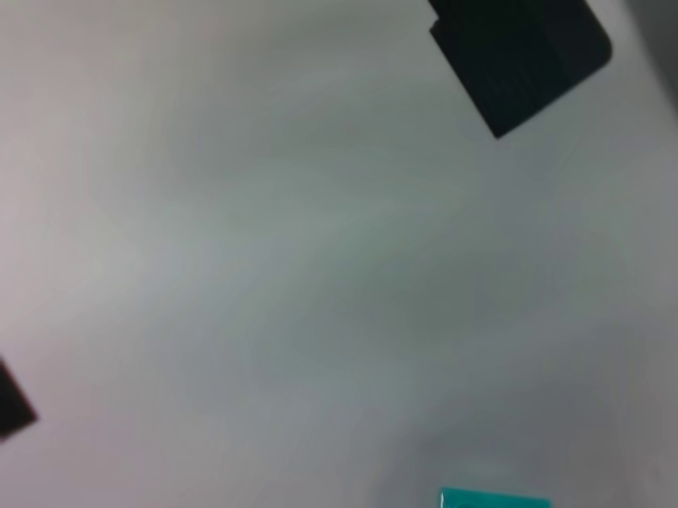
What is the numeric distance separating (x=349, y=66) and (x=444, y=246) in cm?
9.1

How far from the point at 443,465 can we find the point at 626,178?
0.408 feet

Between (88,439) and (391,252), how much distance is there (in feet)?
0.39

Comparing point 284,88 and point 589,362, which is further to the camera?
point 284,88

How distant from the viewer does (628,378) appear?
0.21 m

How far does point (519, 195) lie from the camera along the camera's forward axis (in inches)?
9.34

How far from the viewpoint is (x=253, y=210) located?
24.1 cm

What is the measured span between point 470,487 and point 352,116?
144 millimetres

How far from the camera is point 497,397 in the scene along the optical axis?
0.679 feet

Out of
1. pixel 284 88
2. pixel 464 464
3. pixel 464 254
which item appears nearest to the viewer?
pixel 464 464

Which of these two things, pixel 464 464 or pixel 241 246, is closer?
pixel 464 464

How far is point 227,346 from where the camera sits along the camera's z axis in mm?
219

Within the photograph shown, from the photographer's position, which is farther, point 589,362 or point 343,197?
point 343,197

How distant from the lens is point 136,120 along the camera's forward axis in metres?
0.26

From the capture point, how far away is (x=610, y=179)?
0.24 metres

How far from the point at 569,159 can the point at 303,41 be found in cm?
12.0

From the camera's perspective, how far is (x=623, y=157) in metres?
0.24

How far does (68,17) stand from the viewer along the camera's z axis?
288mm

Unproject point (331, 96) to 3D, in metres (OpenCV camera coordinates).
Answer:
(-0.006, -0.065, 0.261)

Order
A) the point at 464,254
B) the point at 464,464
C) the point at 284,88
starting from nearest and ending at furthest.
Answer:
the point at 464,464 < the point at 464,254 < the point at 284,88

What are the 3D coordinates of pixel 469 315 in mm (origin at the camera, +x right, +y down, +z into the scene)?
(42, 20, 219)

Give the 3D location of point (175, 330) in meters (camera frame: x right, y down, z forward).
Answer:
(-0.059, 0.025, 0.223)

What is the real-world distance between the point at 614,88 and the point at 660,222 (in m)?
0.06
